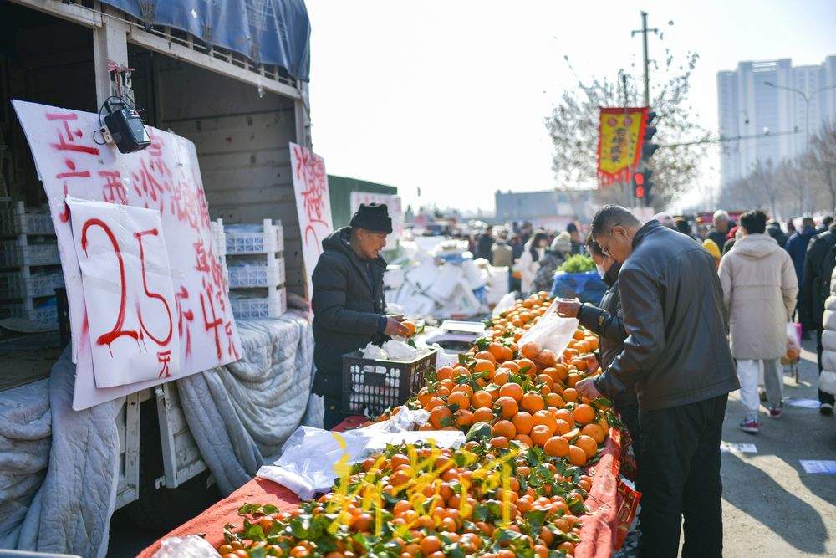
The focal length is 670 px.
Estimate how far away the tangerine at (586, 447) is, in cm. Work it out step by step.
Opposite edges: (579, 435), (595, 455)
Physical size ~ 13.7 cm
Size in pixels = sqrt((595 - 579)**2 + (455 - 435)**2) = 26 px
Depth = focal length * physical size / size in pixels = 670 * 13.7 / 26 = 353.0 cm
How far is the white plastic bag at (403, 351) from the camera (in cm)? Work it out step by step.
Opposite edges: (382, 347), (424, 351)
Physical size ~ 27.4 cm
Size in pixels = sqrt((424 - 382)**2 + (351 - 347)**2) = 42 px
Depth = focal length * physical size / size in pixels = 670 * 27.4 / 42 = 437.1 cm
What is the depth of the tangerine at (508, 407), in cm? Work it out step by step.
Opposite edges: (494, 406), (519, 406)
Physical size ~ 13.6 cm
Size in pixels = 519 - 494 = 25 px
Depth = focal length * physical size / size in pixels = 670 * 13.6 / 25 = 364.5 cm
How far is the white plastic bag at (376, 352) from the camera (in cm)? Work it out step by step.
Opposite edges: (361, 350), (387, 354)
Physical size ~ 17.0 cm
Size in pixels = sqrt((387 - 361)**2 + (354 - 350)**2) = 26 px
Depth = focal length * physical size / size in pixels = 670 * 17.0 / 26 = 438.1 cm
